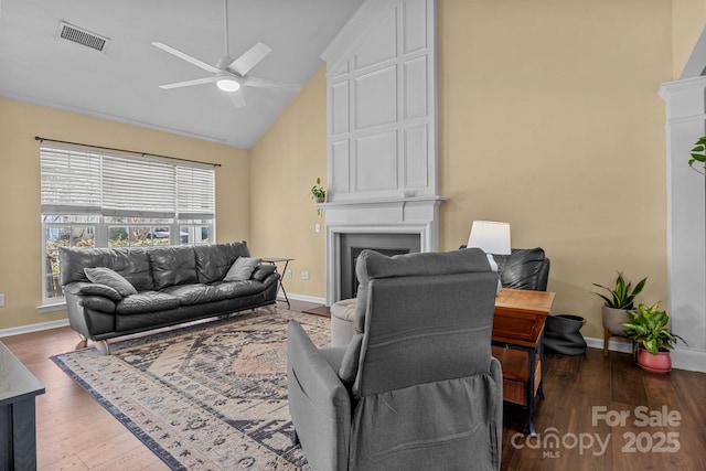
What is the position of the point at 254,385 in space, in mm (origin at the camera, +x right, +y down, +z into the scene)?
(-708, 1076, 2629)

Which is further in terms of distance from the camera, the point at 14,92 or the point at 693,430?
the point at 14,92

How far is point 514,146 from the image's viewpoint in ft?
12.5

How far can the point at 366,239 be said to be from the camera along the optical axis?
16.0ft

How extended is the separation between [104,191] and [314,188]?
276 centimetres

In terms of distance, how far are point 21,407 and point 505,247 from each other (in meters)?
2.47

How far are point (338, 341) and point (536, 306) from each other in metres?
1.45

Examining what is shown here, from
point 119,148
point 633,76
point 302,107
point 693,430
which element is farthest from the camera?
point 302,107

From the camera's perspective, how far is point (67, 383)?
270cm

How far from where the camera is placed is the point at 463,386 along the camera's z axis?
1.46 metres

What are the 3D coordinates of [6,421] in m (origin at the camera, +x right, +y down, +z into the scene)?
(-1.19, 0.64, 1.25)

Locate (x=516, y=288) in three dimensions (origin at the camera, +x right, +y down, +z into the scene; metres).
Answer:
(1.35, 0.44, 3.03)

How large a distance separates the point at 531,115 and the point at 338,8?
106 inches

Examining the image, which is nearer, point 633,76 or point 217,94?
point 633,76

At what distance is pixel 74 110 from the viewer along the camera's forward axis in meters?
4.46

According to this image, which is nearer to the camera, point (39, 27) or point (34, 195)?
point (39, 27)

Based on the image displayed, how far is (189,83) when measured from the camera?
3.35m

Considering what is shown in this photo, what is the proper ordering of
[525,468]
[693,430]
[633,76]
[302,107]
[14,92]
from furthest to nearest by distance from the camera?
1. [302,107]
2. [14,92]
3. [633,76]
4. [693,430]
5. [525,468]

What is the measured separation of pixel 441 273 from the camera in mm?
1356

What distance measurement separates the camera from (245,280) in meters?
4.60

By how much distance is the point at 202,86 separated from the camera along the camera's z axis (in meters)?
4.94

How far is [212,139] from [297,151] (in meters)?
1.42

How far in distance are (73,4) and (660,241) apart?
569 centimetres
